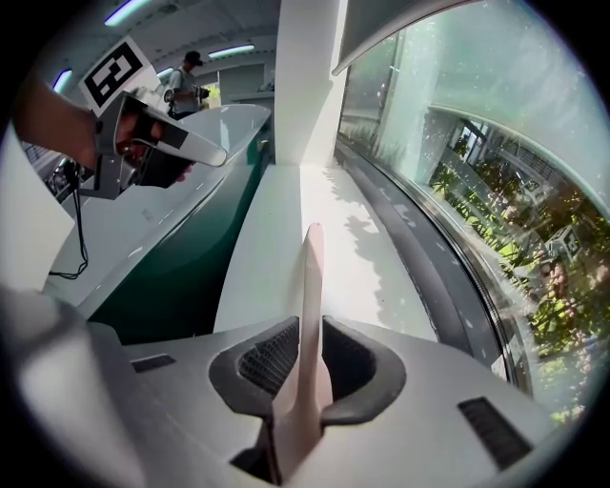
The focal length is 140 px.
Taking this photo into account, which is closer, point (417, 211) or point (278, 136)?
point (417, 211)

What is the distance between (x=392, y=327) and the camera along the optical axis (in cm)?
15.3

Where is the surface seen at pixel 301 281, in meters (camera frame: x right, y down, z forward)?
(-0.006, 0.050, 0.192)

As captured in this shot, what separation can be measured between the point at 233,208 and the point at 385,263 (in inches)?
11.50

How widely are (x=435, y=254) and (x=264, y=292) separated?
0.255m

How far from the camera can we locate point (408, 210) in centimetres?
25.1

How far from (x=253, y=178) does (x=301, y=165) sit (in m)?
0.206

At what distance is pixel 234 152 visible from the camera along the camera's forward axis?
0.805 ft

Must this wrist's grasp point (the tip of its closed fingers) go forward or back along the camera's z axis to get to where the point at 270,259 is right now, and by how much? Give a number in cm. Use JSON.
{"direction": "forward", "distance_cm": 10.5}

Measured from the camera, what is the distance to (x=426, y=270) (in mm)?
175

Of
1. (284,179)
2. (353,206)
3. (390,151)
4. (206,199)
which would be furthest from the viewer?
(390,151)

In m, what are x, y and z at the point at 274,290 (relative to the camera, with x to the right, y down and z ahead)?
(-0.040, 0.059, 0.180)

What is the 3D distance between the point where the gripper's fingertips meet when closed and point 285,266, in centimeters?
10.4

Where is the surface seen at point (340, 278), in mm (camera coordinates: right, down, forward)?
(49, 49, 199)

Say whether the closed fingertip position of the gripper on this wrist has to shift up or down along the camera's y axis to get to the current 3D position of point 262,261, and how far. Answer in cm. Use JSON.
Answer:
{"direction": "up", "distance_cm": 2.7}

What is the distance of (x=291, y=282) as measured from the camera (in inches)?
7.46

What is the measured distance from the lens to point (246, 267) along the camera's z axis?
0.651 ft

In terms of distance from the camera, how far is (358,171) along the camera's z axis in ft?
1.299

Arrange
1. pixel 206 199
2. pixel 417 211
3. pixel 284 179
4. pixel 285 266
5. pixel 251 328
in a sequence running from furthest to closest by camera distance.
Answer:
1. pixel 284 179
2. pixel 417 211
3. pixel 285 266
4. pixel 206 199
5. pixel 251 328

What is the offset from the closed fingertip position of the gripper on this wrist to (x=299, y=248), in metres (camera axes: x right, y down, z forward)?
(-0.003, -0.047, 0.124)

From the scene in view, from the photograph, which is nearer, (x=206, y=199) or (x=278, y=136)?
(x=206, y=199)

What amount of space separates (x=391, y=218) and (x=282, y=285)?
23.7cm

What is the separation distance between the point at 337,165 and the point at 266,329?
60.5 cm

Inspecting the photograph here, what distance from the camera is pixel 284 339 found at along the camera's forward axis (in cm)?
8.4

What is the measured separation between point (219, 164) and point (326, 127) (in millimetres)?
428

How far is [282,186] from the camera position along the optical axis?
1.225 ft

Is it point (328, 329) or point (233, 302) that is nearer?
point (328, 329)
